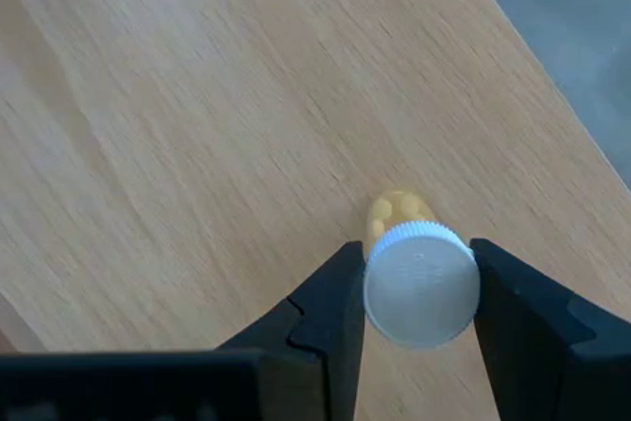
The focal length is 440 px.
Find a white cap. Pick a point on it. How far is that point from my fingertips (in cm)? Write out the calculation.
Where the fingertips would meet: at (420, 259), depth ≈ 10.9 cm
White cap: at (422, 270), depth ≈ 9.2 cm
Forward = object depth − fingertip depth = 9.2 − 10.9 = -1.7 cm
Right of the fingertips ≈ -0.1 cm
Down from the fingertips ≈ -0.1 cm
Straight-line distance = √(forward² + right² + down²) = √((-1.7)² + (-0.1)² + (-0.1)²) = 1.7 cm
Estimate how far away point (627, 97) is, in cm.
119.6
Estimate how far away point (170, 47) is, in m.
0.15
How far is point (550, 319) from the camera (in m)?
0.07
